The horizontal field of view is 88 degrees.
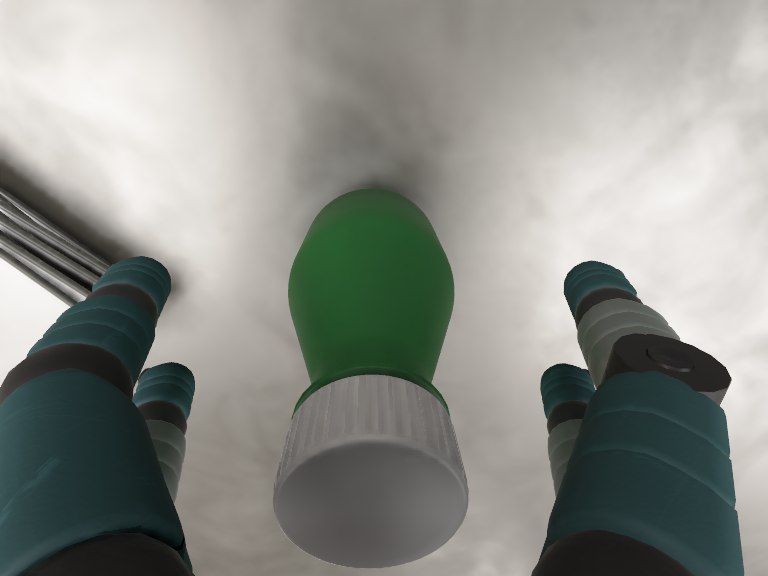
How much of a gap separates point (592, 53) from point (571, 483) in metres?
0.164

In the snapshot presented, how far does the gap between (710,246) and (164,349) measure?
27.3cm

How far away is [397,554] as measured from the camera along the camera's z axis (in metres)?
0.073

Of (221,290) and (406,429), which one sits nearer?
(406,429)

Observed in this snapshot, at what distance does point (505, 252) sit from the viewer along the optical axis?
18.8 centimetres

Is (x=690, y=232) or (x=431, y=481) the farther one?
(x=690, y=232)

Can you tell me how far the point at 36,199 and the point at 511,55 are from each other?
20.6cm

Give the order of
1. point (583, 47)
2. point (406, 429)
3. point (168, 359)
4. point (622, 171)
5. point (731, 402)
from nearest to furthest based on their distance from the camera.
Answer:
point (406, 429) < point (583, 47) < point (622, 171) < point (168, 359) < point (731, 402)

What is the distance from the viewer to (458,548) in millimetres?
282

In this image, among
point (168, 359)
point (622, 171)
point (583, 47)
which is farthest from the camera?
point (168, 359)

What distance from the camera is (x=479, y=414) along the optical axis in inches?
9.05

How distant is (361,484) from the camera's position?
2.57 inches

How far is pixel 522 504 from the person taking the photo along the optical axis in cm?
26.4

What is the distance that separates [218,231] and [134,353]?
109 mm

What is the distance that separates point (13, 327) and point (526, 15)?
23.5 cm

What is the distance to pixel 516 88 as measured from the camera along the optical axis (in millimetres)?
158

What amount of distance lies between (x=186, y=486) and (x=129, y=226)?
0.167 meters

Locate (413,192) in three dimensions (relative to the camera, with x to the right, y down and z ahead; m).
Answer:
(0.013, -0.042, 0.175)

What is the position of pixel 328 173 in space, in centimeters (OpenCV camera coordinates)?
(-2.4, -4.9, 17.0)

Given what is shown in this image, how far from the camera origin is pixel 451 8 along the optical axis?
0.147 m

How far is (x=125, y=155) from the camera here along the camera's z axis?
0.165 metres

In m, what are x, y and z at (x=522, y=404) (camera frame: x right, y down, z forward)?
(0.079, 0.066, 0.228)

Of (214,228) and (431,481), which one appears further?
(214,228)
